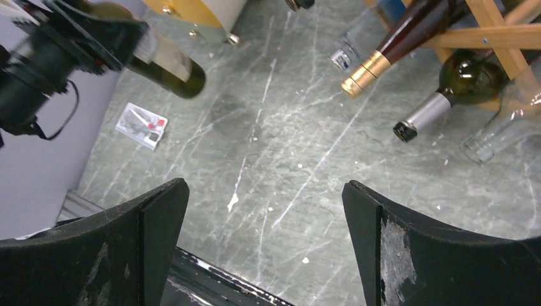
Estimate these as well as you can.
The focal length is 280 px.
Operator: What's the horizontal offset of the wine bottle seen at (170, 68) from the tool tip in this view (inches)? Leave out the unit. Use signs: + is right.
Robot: -6.8
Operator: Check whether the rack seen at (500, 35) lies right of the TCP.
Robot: Yes
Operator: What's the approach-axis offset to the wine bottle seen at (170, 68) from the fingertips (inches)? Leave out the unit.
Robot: 12.7
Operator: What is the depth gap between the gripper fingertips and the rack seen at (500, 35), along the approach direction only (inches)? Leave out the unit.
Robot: 6.6
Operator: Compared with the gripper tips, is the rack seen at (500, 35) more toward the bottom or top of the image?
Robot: Top
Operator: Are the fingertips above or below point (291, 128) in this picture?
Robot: Below
